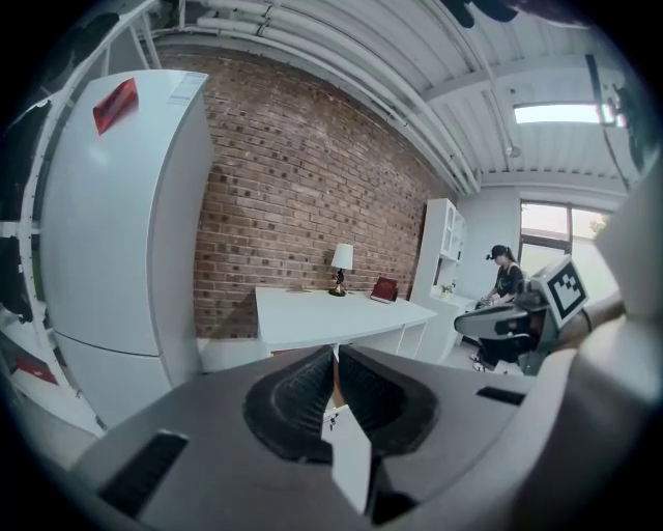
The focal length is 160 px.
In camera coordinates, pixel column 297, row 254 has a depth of 106.9 centimeters.
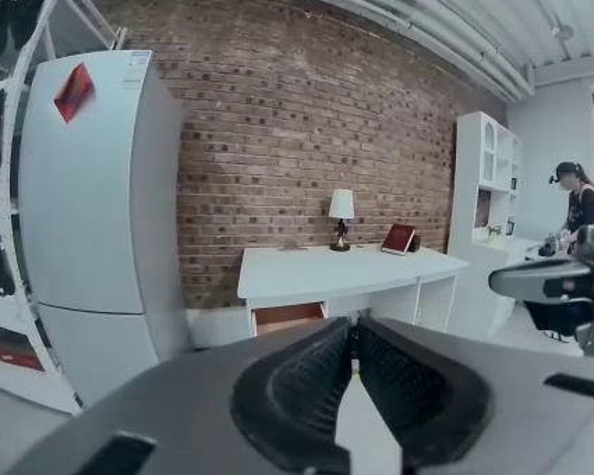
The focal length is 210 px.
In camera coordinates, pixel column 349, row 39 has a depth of 108.6 centimeters.
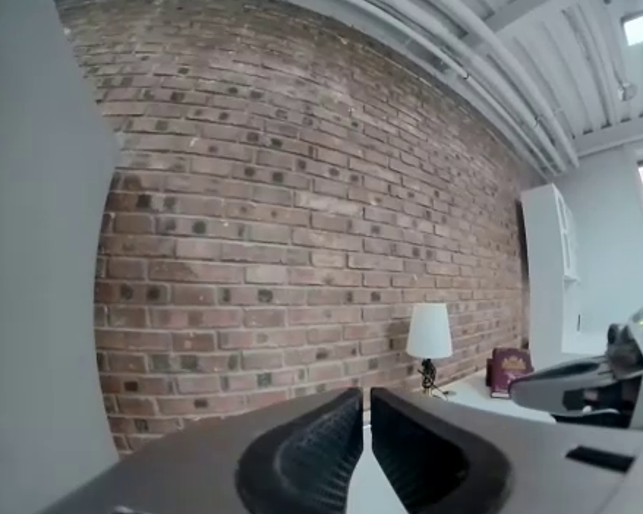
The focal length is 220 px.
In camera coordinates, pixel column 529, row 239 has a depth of 113.8 centimeters.
